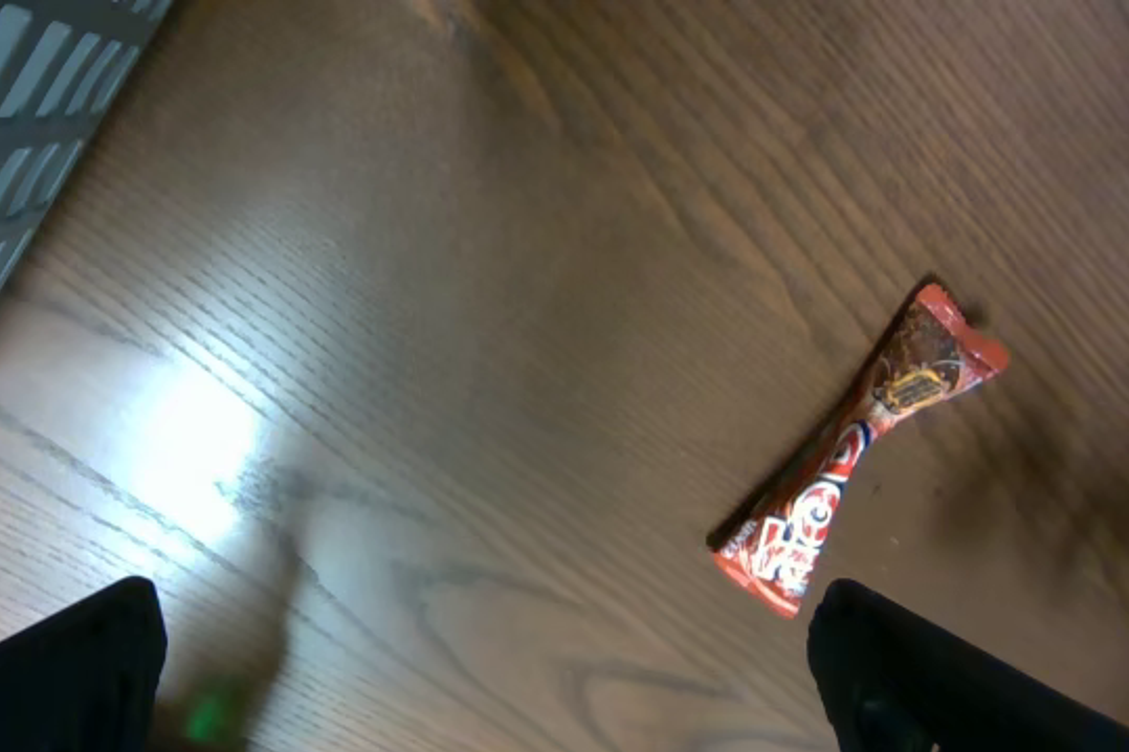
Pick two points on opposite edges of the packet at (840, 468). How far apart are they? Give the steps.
Real size ≈ 17.0 cm
Endpoints: (742, 585), (965, 323)
Size in pixels = √((965 − 742)² + (585 − 323)²) = 344 px
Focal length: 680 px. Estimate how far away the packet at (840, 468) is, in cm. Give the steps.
Depth = focal length × real size / size in pixels = 680 × 17.0 / 344 = 33.6 cm
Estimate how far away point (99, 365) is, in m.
0.296
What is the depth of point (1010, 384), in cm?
36.1
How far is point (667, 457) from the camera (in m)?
0.347
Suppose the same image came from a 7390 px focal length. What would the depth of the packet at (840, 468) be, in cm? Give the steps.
Depth = focal length × real size / size in pixels = 7390 × 17.0 / 344 = 365.2 cm
